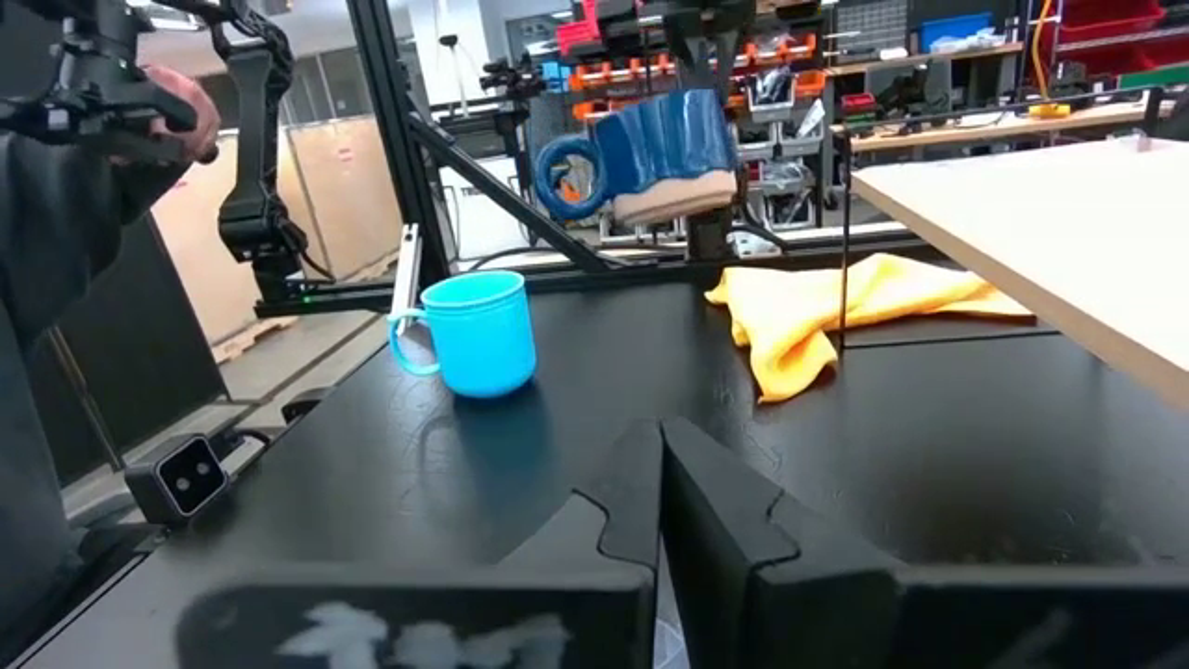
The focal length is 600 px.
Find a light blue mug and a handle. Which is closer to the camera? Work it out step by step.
Light blue mug: pixel (476, 318), depth ≈ 48.0 cm
Handle: pixel (422, 370), depth ≈ 56.5 cm
Depths: 48.0 < 56.5
Closer: light blue mug
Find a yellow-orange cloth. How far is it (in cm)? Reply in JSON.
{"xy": [783, 303], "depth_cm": 54.8}
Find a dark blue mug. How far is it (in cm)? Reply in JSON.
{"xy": [658, 149], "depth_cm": 46.7}
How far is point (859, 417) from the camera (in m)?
0.41
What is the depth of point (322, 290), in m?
0.87
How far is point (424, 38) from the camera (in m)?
3.27
